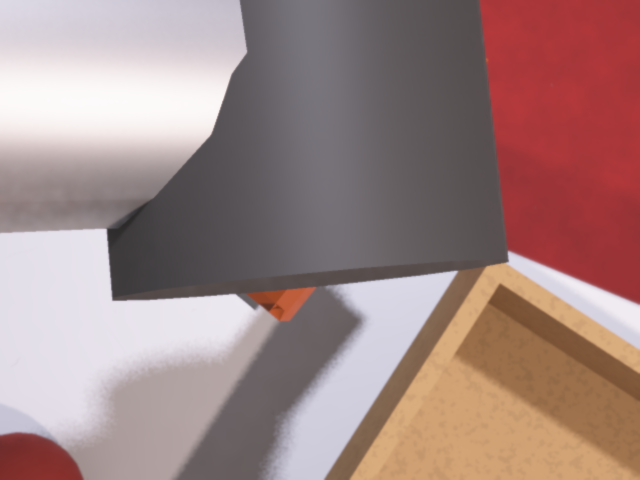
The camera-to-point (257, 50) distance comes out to 0.17 m.
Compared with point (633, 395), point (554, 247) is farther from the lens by 0.82 m.
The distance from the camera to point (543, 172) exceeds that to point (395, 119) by 1.26 m.
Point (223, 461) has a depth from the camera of 0.62 m.
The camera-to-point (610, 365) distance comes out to 0.54 m.
